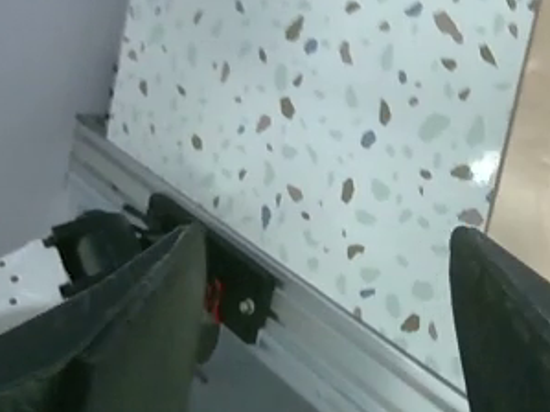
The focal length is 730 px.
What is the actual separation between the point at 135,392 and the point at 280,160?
21.01 inches

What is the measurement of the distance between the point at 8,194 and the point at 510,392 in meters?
0.857

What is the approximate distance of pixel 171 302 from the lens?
0.400ft

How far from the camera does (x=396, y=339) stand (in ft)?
1.782

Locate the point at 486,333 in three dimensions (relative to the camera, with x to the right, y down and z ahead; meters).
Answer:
(0.034, 0.020, 0.114)

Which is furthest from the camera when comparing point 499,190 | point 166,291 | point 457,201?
point 457,201

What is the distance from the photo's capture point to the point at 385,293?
0.550m

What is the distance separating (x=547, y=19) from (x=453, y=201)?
6.50 inches

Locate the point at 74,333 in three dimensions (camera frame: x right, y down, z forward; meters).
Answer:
(-0.024, 0.015, 0.091)

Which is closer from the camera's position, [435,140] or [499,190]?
[499,190]

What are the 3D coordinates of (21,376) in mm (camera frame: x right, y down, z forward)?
(-25, 17, 75)

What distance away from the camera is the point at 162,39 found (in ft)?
2.494

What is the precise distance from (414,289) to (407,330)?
0.031 m

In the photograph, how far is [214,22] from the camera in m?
0.691

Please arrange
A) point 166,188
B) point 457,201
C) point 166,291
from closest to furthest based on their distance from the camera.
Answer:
point 166,291
point 457,201
point 166,188

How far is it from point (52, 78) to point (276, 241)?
0.381 metres

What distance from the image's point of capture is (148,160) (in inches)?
31.16

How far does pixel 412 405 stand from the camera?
1.751 feet

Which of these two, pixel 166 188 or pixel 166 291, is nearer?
pixel 166 291

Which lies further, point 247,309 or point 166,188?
point 166,188

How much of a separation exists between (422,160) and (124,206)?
40.9cm

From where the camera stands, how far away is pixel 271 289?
63.6 cm

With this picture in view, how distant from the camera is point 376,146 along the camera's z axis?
0.547 meters
